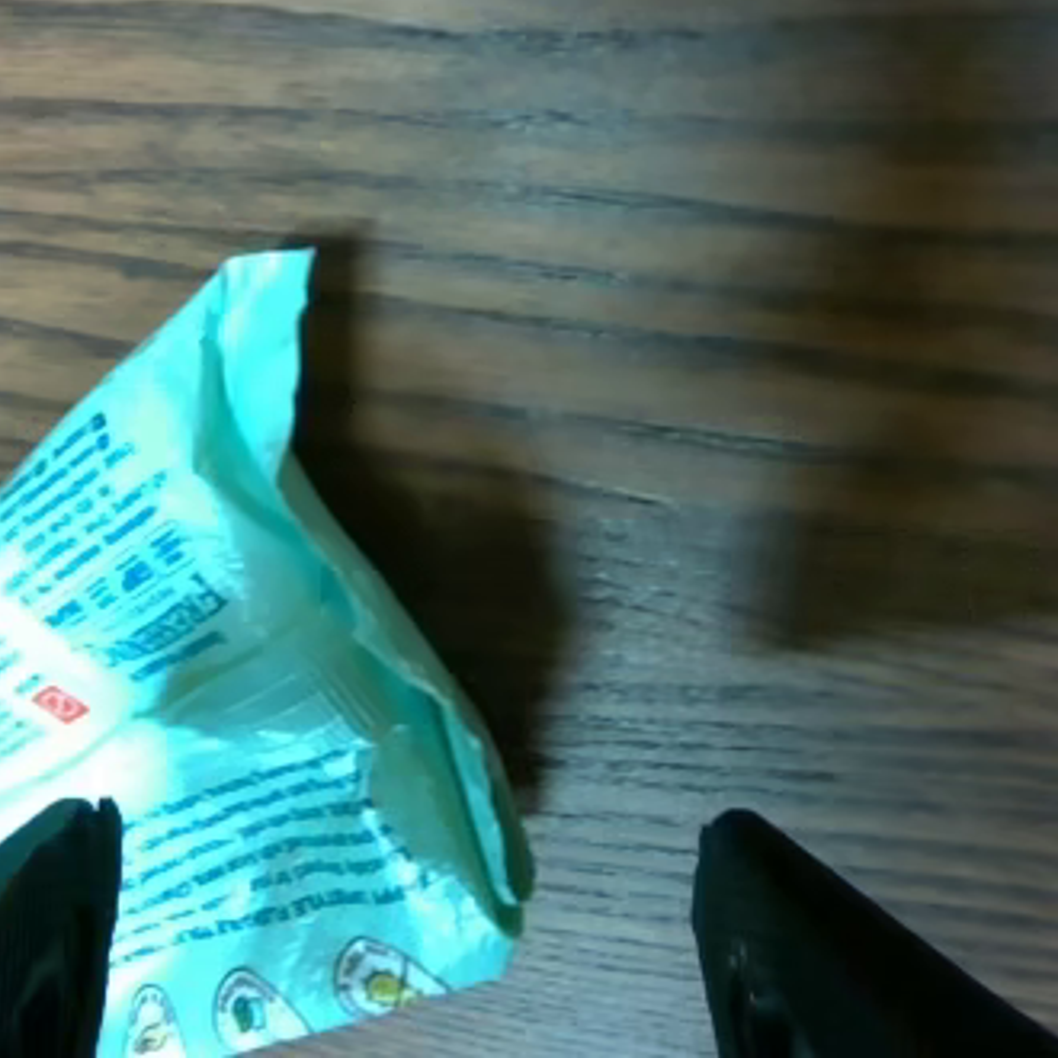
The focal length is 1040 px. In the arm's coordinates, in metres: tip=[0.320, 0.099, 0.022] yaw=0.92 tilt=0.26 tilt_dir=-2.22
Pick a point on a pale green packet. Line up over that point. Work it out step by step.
Pale green packet: at (142, 646)
Where the gripper would land: (434, 797)
Gap right in the picture ~ -0.030 m
Gap up in the picture ~ 0.013 m
Picture right, in the arm's axes = (cos(yaw), sin(yaw)) = (cos(0.92), sin(0.92)) = (0.606, 0.796)
Picture up, in the arm's axes = (-sin(yaw), cos(yaw)) = (-0.796, 0.606)
Move = gap right * picture right + gap up * picture up = -0.030 * (0.606, 0.796) + 0.013 * (-0.796, 0.606) = (-0.029, -0.016) m
Goal = tip + move = (0.320, 0.099) + (-0.029, -0.016) = (0.291, 0.083) m
Distance to move = sqrt((-0.029)**2 + (-0.016)**2) = 0.033 m
Lined up before moving (within 0.02 m)? 0.033 >= 0.02, so no
